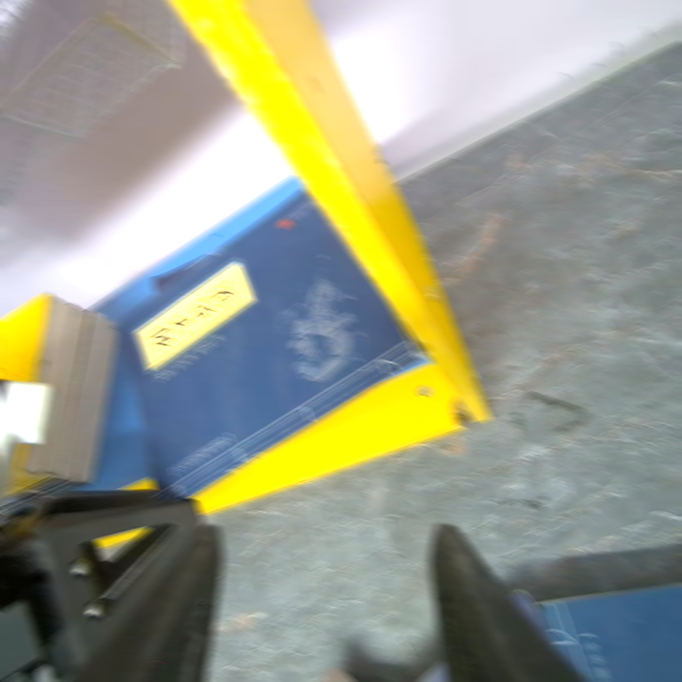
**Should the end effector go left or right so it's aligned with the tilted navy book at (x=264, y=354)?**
left

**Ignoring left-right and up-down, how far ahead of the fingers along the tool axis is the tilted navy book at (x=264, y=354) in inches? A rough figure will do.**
around 6 inches

